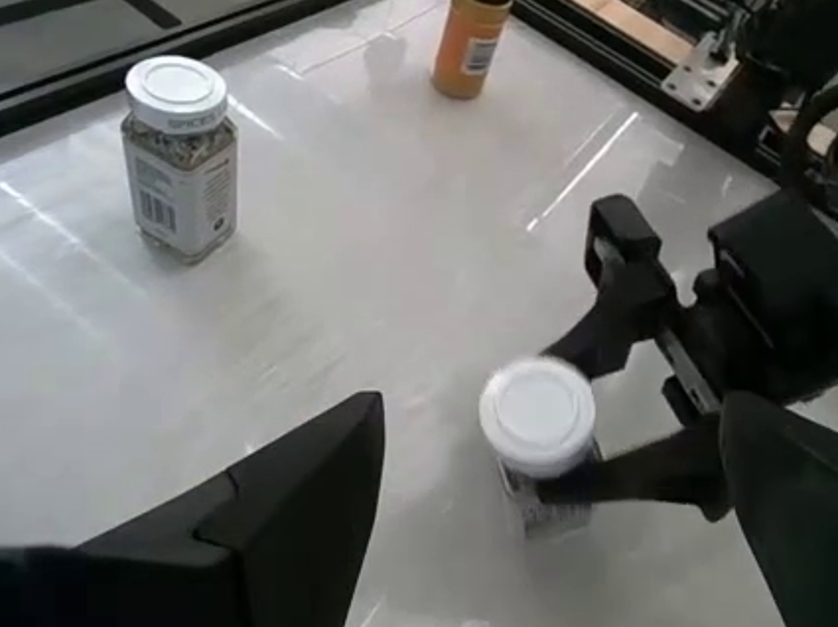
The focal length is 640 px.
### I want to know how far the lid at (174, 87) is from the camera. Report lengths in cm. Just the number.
30.5

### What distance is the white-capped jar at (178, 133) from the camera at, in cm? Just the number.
30.5

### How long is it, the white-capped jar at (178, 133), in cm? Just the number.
10.9

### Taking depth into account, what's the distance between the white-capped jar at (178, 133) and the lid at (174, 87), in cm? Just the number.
2.2

